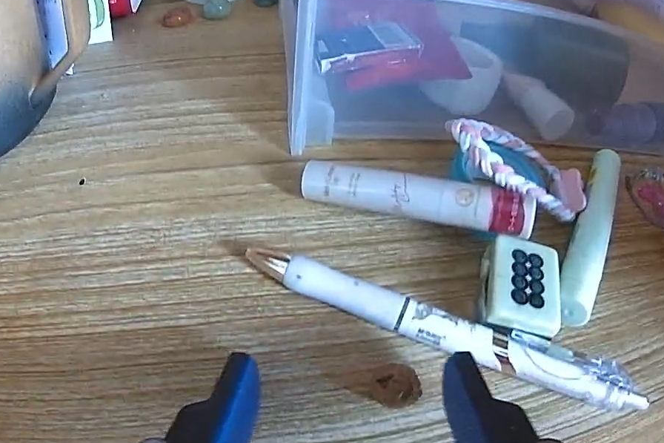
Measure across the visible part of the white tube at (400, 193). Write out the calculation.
True size ≈ 8.2 cm
Endpoints: (302, 177), (534, 216)
Size in the image = √((534 − 302)² + (216 − 177)²) = 235 px
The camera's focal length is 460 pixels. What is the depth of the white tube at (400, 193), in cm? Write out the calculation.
Depth = focal length × true size / size in the image = 460 × 8.2 / 235 = 16.1 cm
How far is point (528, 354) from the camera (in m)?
0.13
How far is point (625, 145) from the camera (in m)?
0.22
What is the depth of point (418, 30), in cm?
15.0
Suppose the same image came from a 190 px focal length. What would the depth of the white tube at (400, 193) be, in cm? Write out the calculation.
Depth = focal length × true size / size in the image = 190 × 8.2 / 235 = 6.6 cm
